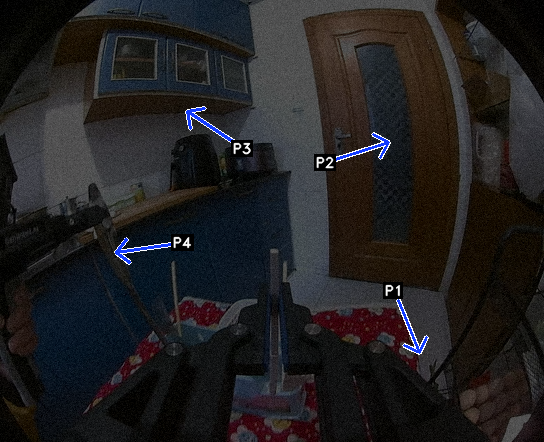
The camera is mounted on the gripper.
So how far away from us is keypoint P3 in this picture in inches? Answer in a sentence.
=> Keypoint P3 is at a depth of 45.9 in.
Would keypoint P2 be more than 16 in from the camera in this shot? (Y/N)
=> Y
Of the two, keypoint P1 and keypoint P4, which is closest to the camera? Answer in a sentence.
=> Checking keypoint P1 against keypoint P4, the one with less depth is keypoint P4.
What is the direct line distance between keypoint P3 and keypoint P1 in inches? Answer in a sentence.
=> The distance of keypoint P3 from keypoint P1 is about 79.9 in.
